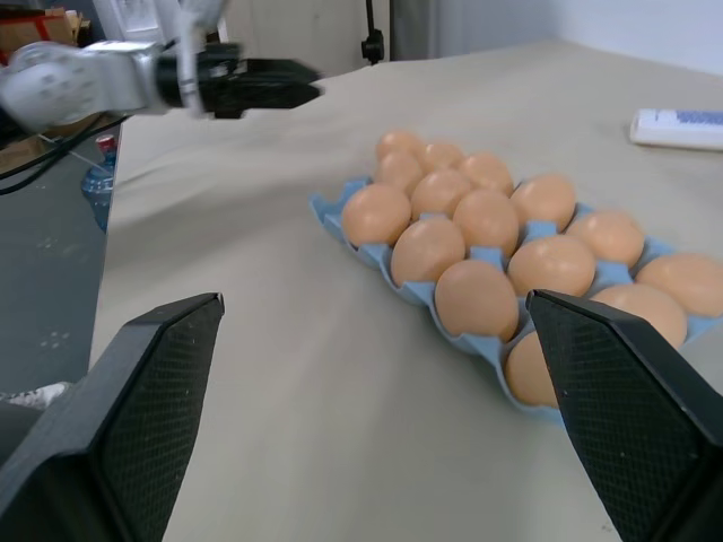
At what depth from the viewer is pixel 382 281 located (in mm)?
308

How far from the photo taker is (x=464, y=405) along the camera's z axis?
0.715ft

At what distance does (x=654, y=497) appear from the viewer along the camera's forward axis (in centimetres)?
6.2

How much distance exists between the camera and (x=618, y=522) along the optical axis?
70 millimetres

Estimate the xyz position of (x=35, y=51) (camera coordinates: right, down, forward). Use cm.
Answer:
(-24.5, -16.7, 33.9)

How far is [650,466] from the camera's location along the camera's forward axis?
63 millimetres

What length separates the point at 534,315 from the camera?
10.4 cm

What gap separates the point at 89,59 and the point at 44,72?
0.034 m

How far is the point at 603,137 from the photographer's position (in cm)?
48.0

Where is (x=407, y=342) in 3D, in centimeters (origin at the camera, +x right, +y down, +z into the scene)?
(3.0, 4.2, 25.8)

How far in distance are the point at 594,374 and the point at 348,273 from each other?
0.810 feet

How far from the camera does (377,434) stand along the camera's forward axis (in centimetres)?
21.3

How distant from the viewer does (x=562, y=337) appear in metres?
0.090

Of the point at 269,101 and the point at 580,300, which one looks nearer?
the point at 580,300

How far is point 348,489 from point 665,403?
159mm

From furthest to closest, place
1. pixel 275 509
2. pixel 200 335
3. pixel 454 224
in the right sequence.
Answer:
1. pixel 454 224
2. pixel 275 509
3. pixel 200 335

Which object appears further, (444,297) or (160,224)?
(160,224)

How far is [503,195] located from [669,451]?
25.6 cm

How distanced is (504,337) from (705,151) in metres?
0.369

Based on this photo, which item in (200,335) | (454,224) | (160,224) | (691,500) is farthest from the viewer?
(160,224)

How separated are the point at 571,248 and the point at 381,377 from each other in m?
0.132

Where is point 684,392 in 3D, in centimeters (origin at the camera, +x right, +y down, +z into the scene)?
(4.5, 1.7, 6.1)

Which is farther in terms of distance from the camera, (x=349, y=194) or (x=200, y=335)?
(x=349, y=194)
